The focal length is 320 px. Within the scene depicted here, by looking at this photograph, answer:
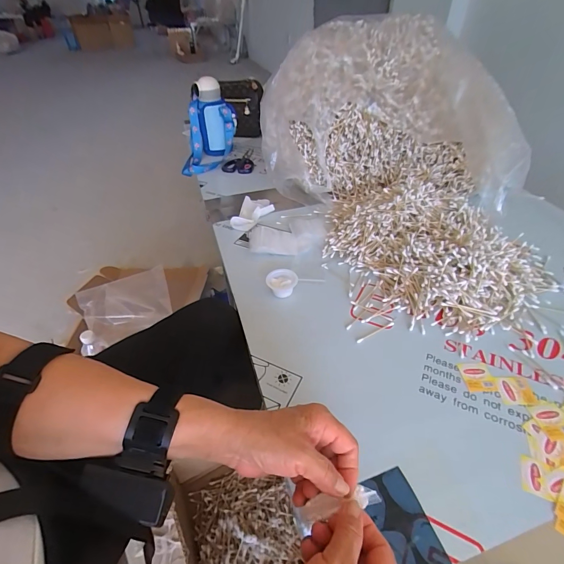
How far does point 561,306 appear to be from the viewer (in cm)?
52.5

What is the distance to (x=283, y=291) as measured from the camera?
54.9 centimetres

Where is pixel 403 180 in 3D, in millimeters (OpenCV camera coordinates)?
(291, -244, 776)

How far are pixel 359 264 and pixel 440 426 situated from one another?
11.91 inches

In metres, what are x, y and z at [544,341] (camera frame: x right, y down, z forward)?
(0.390, 0.089, 0.482)

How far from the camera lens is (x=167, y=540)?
2.216 feet

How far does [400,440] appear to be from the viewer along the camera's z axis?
391mm

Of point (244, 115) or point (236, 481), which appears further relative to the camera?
point (244, 115)

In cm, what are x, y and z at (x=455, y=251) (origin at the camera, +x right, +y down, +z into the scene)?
(29.0, -5.1, 54.0)

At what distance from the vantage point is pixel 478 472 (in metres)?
0.364

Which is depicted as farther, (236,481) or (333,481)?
(236,481)

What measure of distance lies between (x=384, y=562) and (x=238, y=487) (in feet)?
1.866

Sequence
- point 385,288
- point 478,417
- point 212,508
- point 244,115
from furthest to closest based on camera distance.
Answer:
1. point 244,115
2. point 212,508
3. point 385,288
4. point 478,417

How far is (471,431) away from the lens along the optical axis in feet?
1.296

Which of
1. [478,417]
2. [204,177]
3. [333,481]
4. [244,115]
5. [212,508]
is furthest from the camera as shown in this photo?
[244,115]

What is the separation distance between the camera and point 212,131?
996 millimetres

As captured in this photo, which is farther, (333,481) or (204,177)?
(204,177)

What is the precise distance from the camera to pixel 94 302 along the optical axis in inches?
40.85

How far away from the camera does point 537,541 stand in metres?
0.315

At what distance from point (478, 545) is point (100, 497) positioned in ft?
1.142

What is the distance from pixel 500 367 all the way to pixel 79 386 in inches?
20.03

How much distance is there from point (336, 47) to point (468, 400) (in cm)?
73.5

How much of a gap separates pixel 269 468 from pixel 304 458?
0.030m
